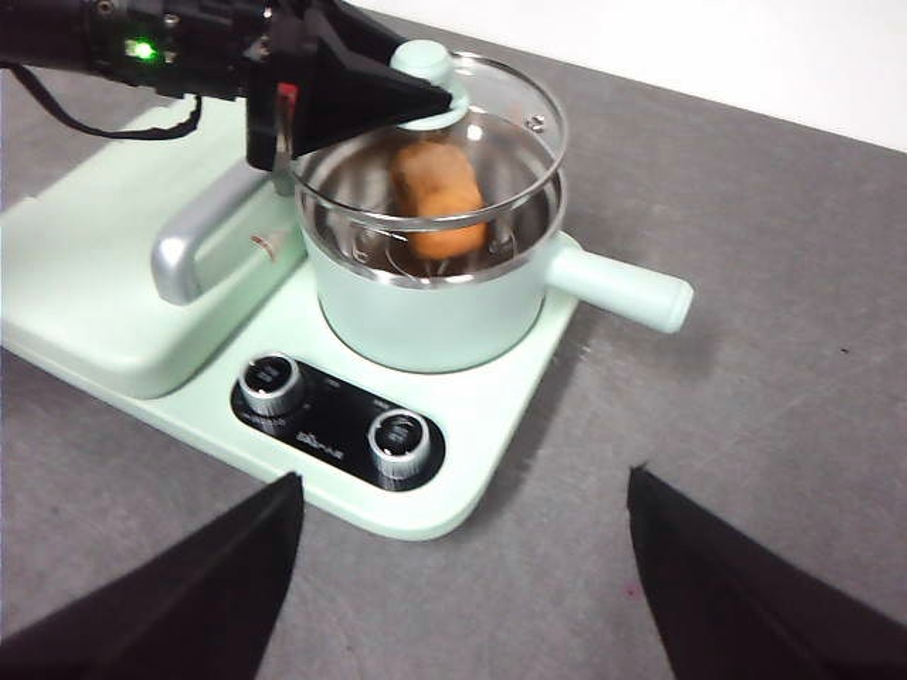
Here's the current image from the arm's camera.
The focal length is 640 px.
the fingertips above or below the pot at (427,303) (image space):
below
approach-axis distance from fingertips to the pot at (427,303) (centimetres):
21.9
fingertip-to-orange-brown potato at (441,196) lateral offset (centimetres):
left: 1.4
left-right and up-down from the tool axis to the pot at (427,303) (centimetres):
left: 2.0, then down: 3.4
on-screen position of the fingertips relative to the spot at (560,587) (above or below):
above
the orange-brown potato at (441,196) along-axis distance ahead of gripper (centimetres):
26.5
